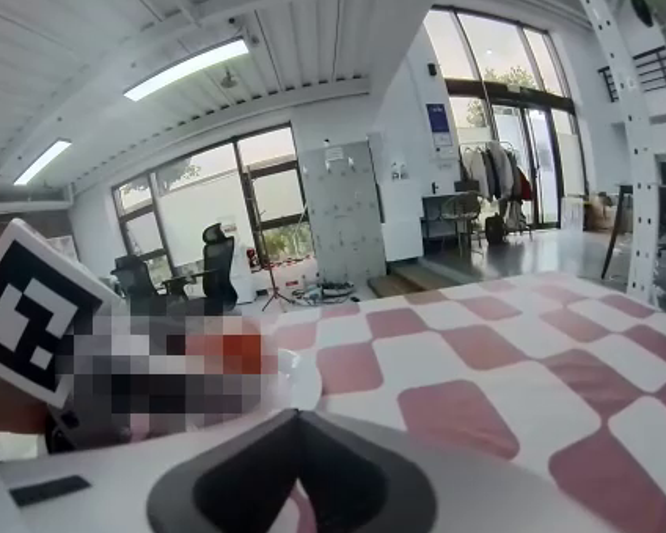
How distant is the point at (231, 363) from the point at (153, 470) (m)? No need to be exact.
0.1 m
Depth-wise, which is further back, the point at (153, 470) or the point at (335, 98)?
The point at (335, 98)
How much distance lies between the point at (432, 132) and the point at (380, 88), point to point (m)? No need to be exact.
1.0 m
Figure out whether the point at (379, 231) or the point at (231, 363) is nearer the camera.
The point at (231, 363)
